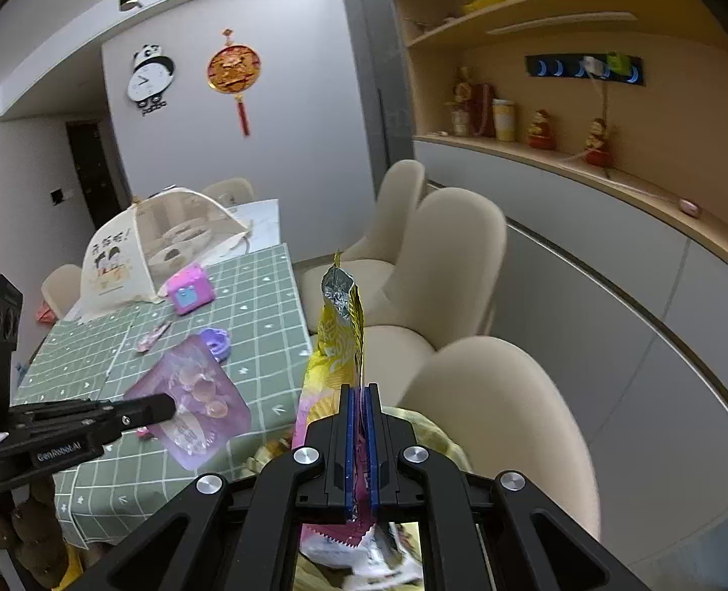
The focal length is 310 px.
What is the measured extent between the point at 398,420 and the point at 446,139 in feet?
4.109

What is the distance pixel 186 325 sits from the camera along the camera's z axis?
1.850 feet

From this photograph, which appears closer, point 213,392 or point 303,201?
point 213,392

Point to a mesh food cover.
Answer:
[154, 239]

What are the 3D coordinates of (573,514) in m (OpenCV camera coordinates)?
(0.141, 0.141, 0.131)

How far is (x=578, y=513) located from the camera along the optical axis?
12.9 cm

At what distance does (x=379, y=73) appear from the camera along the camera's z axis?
142.3 centimetres

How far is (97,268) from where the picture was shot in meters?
0.675

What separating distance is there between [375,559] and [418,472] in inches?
8.98

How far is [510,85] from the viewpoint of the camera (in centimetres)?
91.1

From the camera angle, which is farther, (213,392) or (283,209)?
(283,209)

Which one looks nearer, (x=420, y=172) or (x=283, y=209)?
(x=420, y=172)

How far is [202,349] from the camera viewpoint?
0.184m

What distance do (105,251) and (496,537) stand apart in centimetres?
103.0

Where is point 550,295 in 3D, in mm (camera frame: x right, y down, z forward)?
(495, -8, 722)

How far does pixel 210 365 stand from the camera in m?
0.184

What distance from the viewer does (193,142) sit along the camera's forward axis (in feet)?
5.713

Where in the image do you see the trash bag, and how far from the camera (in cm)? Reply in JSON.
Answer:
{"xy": [430, 432], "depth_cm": 30.1}

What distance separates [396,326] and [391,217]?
0.447 m
